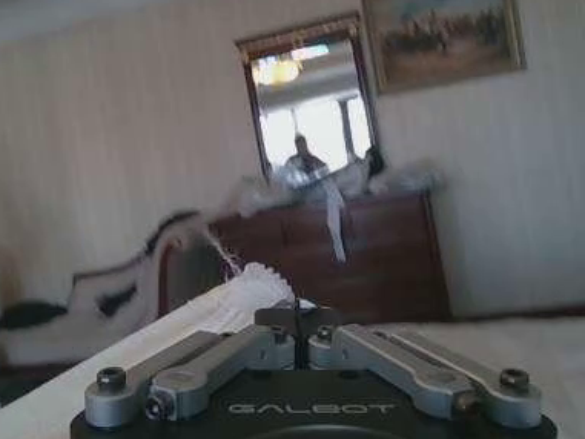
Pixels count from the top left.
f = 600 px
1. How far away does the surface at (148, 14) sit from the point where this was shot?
3.64 metres
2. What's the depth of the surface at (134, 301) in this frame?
3.19 metres
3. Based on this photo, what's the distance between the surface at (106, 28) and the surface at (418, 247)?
2.37 metres
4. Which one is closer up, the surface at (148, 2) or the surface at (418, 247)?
the surface at (418, 247)
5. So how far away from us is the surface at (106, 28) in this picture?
3.72 metres
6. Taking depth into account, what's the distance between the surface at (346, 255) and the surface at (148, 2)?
2.01 metres
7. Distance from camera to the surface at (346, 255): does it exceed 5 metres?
no
